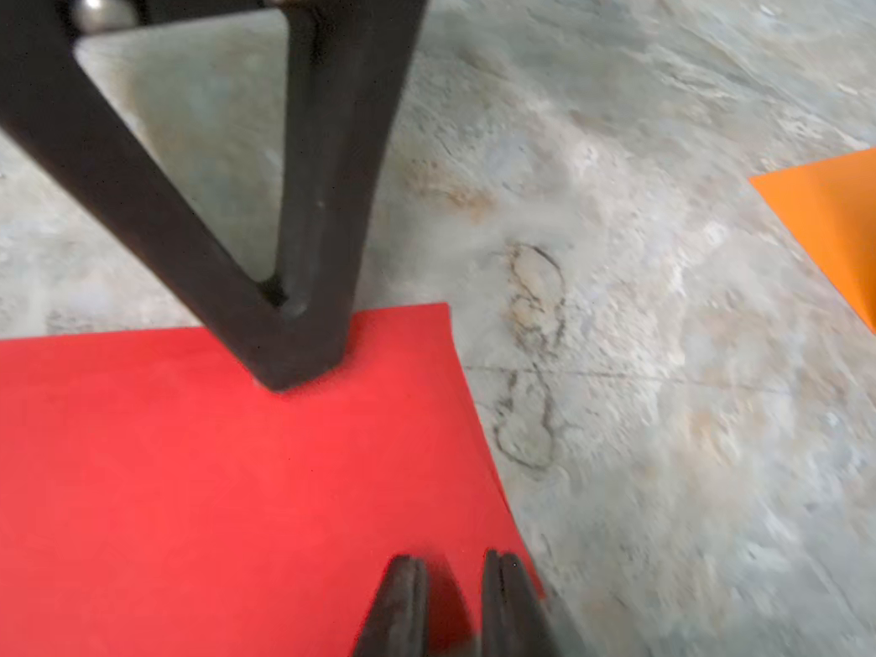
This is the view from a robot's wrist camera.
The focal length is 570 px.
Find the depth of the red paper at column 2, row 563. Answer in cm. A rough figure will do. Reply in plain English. In camera coordinates, the red paper at column 2, row 563 has a depth of 9 cm.
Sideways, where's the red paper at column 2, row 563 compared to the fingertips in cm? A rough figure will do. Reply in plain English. The left-right offset of the red paper at column 2, row 563 with respect to the end effector is 7 cm to the left.
